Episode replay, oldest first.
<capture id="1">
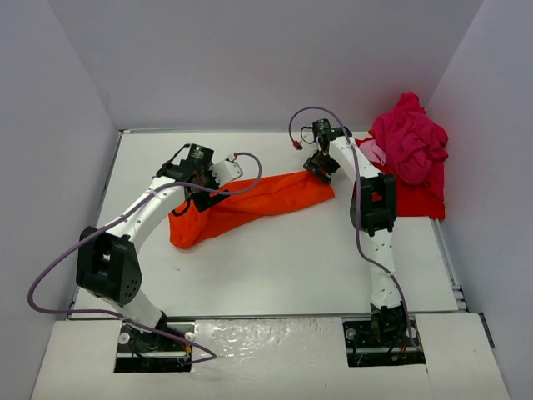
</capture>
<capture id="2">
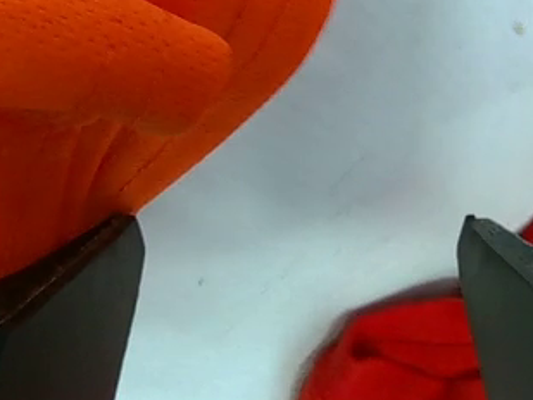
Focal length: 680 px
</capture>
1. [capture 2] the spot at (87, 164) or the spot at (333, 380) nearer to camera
the spot at (87, 164)
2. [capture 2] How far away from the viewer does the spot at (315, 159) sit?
0.165 m
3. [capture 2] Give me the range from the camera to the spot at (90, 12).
0.087 m
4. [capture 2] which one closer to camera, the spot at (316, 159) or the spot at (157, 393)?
the spot at (316, 159)
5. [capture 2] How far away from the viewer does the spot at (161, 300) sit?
0.185 m
